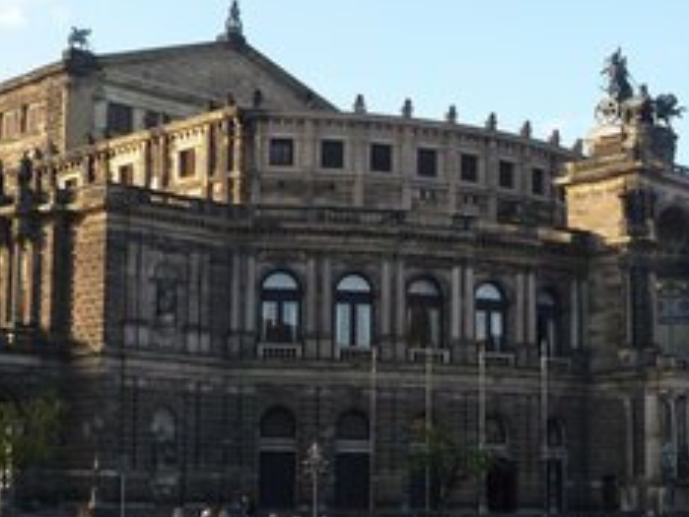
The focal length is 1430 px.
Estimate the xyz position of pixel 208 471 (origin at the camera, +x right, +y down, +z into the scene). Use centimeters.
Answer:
(-716, 1120, 7435)

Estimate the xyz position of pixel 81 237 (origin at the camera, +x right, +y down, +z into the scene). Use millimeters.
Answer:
(-13789, -1069, 74275)

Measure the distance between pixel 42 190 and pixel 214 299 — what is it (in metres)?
11.4

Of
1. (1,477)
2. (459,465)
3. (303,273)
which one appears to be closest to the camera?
(459,465)

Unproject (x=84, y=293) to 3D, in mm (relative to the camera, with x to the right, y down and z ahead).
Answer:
(-13494, 1849, 73401)

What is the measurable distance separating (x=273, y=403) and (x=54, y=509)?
1373cm

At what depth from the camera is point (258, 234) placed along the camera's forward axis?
78.4 meters

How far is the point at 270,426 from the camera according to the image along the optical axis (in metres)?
78.0

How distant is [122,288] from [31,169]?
10667mm

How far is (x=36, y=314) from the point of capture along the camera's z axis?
7496 cm

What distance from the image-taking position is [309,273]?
79.4 meters

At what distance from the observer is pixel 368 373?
78.6m

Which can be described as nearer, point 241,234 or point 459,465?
point 459,465

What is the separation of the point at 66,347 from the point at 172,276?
6835 millimetres

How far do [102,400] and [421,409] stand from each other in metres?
18.6

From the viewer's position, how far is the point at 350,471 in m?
78.3

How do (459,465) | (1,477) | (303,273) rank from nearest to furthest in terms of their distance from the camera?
(459,465) < (1,477) < (303,273)

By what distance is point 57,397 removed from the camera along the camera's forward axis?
70.3m

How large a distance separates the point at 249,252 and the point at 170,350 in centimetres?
772

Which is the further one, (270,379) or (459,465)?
(270,379)

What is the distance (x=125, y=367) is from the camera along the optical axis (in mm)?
71597

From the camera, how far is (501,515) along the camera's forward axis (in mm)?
79400
